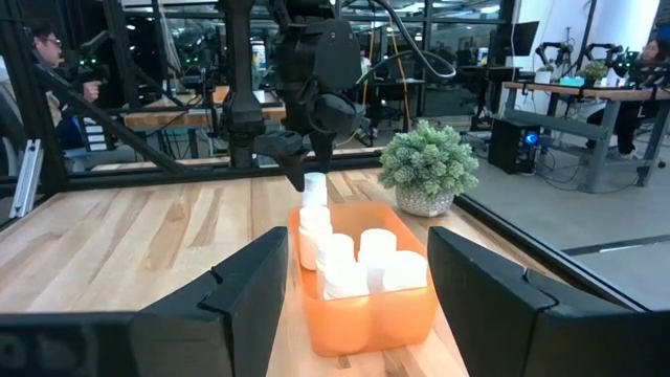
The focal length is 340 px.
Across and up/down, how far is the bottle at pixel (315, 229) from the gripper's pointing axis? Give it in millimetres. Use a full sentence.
It's 30 mm left and 130 mm down in the gripper's frame.
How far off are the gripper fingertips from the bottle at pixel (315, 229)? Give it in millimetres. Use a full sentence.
The Euclidean distance from the gripper fingertips to the bottle at pixel (315, 229) is 292 mm.
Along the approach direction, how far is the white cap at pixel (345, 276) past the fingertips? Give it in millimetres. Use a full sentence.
Along where the gripper points, the separation between its tips and the white cap at pixel (345, 276) is 160 mm.
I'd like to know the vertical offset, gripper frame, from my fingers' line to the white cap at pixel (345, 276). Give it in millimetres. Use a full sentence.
Relative to where the jaws point in the wrist view, the white cap at pixel (345, 276) is 125 mm down.
